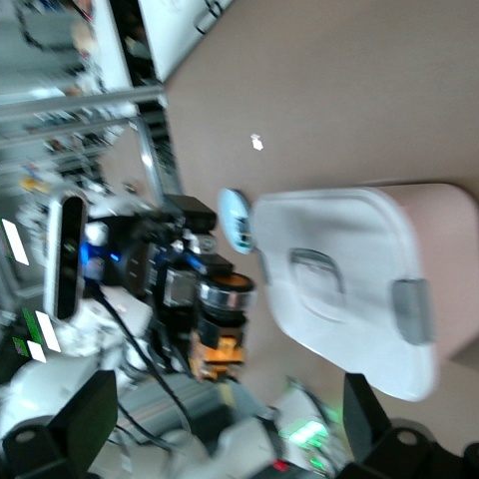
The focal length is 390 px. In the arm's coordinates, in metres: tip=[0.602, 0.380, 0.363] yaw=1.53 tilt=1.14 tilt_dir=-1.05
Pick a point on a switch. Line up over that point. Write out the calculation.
Switch: at (220, 335)
Where the gripper would land: right of the picture
Gap right in the picture ≈ -0.092 m
Gap up in the picture ≈ -0.081 m
Picture right, in the arm's axes = (cos(yaw), sin(yaw)) = (cos(1.53), sin(1.53)) = (0.041, 0.999)
Picture up, in the arm's axes = (-sin(yaw), cos(yaw)) = (-0.999, 0.041)
Move = gap right · picture right + gap up · picture up = -0.092 · (0.041, 0.999) + (-0.081) · (-0.999, 0.041) = (0.077, -0.095) m
New position = tip + move = (0.602, 0.380) + (0.077, -0.095) = (0.679, 0.285) m
Distance to move = √(0.077² + (-0.095)²) = 0.122 m
Lined up before moving (within 0.02 m)? 0.122 ≥ 0.02, so no
